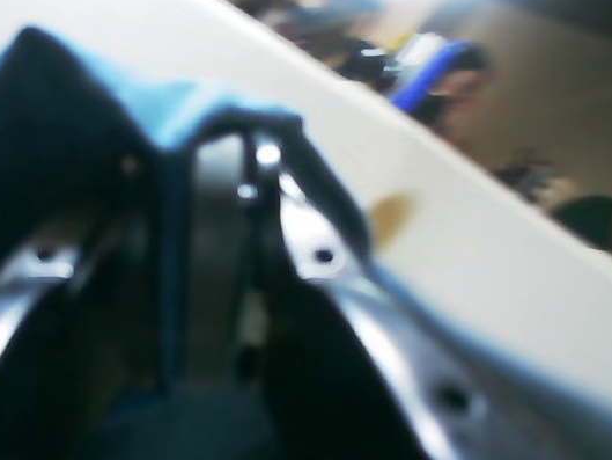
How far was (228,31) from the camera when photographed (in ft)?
2.05

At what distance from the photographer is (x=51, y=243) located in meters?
0.09

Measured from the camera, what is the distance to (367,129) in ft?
2.59

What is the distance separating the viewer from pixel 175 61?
24.13 inches

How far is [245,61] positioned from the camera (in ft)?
2.14

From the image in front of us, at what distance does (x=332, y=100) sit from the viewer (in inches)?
29.04

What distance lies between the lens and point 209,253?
0.10m

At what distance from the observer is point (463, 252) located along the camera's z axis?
3.086 ft

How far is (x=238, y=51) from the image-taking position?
64.1 cm
